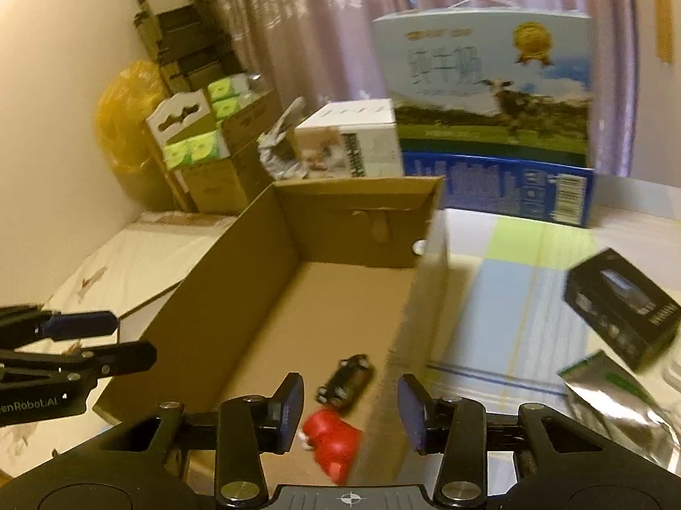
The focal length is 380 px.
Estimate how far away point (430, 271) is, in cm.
31.6
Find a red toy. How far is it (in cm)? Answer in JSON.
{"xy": [334, 440], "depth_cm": 29.2}
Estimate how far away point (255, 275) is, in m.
0.433
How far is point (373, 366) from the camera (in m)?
0.370
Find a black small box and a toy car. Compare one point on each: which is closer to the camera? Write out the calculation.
Black small box: pixel (625, 309), depth ≈ 29.3 cm
Toy car: pixel (346, 382), depth ≈ 34.8 cm
Comparison: 29.3 < 34.8
Answer: black small box
